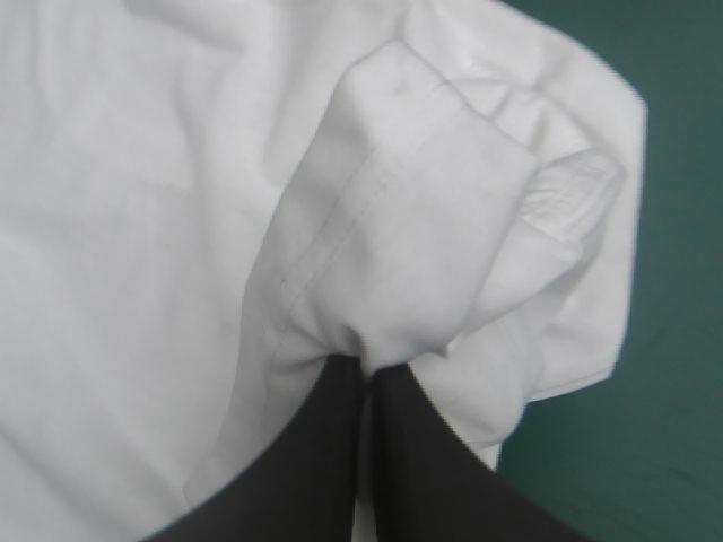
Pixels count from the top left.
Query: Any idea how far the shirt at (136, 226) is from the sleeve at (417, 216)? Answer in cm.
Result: It's about 16 centimetres.
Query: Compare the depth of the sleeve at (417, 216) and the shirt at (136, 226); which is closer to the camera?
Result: the sleeve
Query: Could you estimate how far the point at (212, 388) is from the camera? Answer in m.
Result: Around 0.22 metres.
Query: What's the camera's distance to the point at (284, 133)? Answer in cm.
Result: Close to 23 centimetres.
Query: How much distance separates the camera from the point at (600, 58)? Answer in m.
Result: Roughly 0.22 metres.
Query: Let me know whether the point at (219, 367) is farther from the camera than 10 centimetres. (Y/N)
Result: Y
